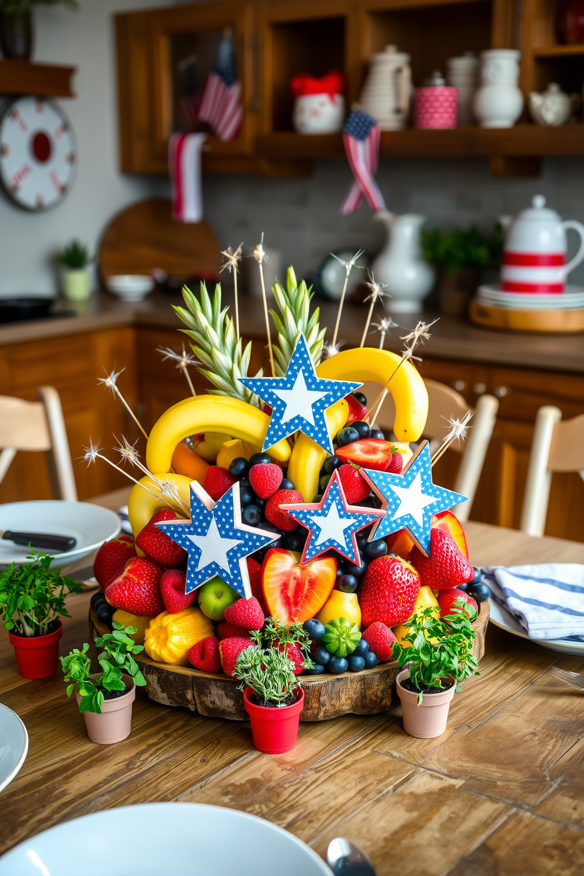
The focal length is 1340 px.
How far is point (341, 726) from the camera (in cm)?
132.7
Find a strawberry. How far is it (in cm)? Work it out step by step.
Pixel: (389, 591)
Endpoints: (368, 626), (400, 557)
Span in pixels = √((400 − 368)² + (626 − 557)²) = 76 px
Real span ≈ 7.5 cm
Distance = focal length × real span / span in pixels = 1340 × 7.5 / 76 = 132.2 cm
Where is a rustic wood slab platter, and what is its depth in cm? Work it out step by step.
Pixel: (317, 689)
Endpoints: (93, 637), (481, 654)
Span in pixels = √((481 − 93)² + (654 − 637)²) = 388 px
Real span ≈ 38.3 cm
Distance = focal length × real span / span in pixels = 1340 × 38.3 / 388 = 132.3 cm
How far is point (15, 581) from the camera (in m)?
1.406
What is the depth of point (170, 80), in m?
3.619
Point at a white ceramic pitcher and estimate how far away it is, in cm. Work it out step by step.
Pixel: (402, 263)
Endpoints: (398, 216), (407, 312)
Span in pixels = √((407 − 398)² + (312 − 216)²) = 96 px
Real span ≈ 23.2 cm
Distance = focal length × real span / span in pixels = 1340 × 23.2 / 96 = 323.8 cm
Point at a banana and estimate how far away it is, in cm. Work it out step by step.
Pixel: (381, 374)
Endpoints: (341, 352), (427, 416)
Span in pixels = √((427 − 341)² + (416 − 352)²) = 107 px
Real span ≈ 11.4 cm
Distance = focal length × real span / span in pixels = 1340 × 11.4 / 107 = 142.8 cm
